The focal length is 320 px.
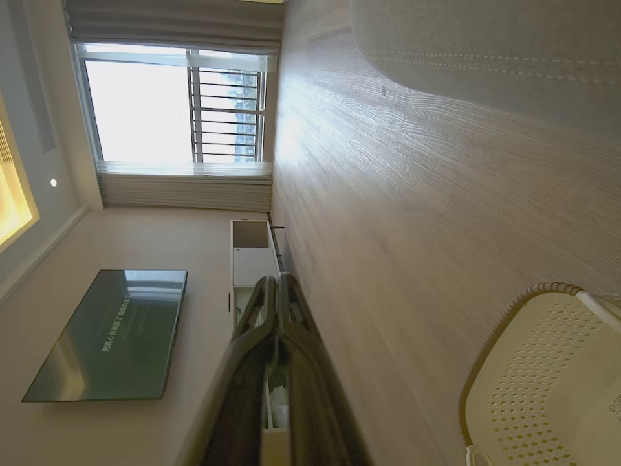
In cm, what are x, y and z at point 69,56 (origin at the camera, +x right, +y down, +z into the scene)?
(-215.8, -159.2, 257.9)

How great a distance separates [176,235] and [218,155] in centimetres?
113.1

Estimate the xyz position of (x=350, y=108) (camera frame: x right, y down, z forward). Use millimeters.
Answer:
(160, -510, 1331)

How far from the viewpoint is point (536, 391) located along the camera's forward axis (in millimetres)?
438

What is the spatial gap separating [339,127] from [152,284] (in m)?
1.77

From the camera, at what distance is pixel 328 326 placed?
5.456ft

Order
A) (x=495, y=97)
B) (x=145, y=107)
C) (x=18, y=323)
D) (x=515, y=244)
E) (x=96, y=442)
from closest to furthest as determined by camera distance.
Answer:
1. (x=495, y=97)
2. (x=515, y=244)
3. (x=96, y=442)
4. (x=18, y=323)
5. (x=145, y=107)

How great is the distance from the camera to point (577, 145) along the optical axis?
48.5 centimetres

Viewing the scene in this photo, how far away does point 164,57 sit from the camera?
9.901ft

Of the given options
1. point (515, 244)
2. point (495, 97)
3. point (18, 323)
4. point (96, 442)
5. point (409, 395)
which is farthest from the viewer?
point (18, 323)

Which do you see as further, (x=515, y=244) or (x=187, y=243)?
(x=187, y=243)

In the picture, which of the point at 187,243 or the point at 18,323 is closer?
the point at 18,323

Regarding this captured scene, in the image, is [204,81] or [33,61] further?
[204,81]

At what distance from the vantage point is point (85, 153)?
300.4 cm

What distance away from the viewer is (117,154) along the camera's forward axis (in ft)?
10.95

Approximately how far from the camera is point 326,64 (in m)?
1.62

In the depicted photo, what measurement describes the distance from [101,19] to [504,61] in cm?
360.5

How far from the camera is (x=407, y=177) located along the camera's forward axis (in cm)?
92.8

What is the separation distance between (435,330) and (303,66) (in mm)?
1893

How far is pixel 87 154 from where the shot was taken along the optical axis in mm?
3016

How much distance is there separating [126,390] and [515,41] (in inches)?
78.64

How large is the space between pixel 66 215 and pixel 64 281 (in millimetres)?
1138

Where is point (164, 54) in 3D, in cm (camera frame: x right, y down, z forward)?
(-145.2, -178.4, 300.8)
